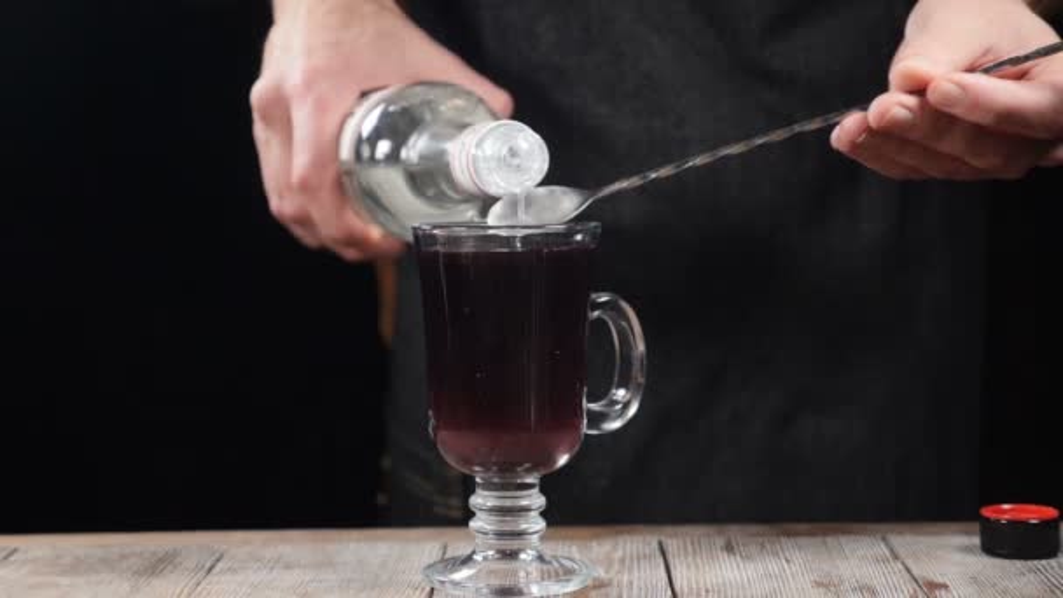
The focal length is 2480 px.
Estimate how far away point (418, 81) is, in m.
1.168
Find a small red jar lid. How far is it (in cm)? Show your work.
Location: (1020, 513)
Edges: (979, 511), (1058, 513)
Span in the image = √((1058 - 979)² + (513 - 511)²) = 79 px
True span ≈ 3.3 cm
Distance from the camera = focal length × true span / span in the image = 2480 × 3.3 / 79 = 103.6 cm
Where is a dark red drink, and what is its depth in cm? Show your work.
Location: (506, 354)
Edges: (504, 249), (509, 472)
Span in the image = √((509 - 504)² + (472 - 249)²) = 223 px
True span ≈ 8.9 cm
Distance from the camera = focal length × true span / span in the image = 2480 × 8.9 / 223 = 99.0 cm
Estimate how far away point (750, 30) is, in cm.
127.5
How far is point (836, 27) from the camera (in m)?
1.276
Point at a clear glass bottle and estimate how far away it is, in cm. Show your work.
Location: (434, 156)
Edges: (340, 158), (548, 156)
Span in the image = √((548 - 340)² + (158 - 156)²) = 208 px
True span ≈ 9.5 cm
Distance from the camera = focal length × true span / span in the image = 2480 × 9.5 / 208 = 113.3 cm
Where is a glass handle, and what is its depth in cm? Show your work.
Location: (625, 364)
Edges: (616, 429), (619, 298)
Span in the image = √((619 - 616)² + (429 - 298)²) = 131 px
True span ≈ 5.4 cm
Distance from the camera = focal length × true span / span in the image = 2480 × 5.4 / 131 = 102.2 cm
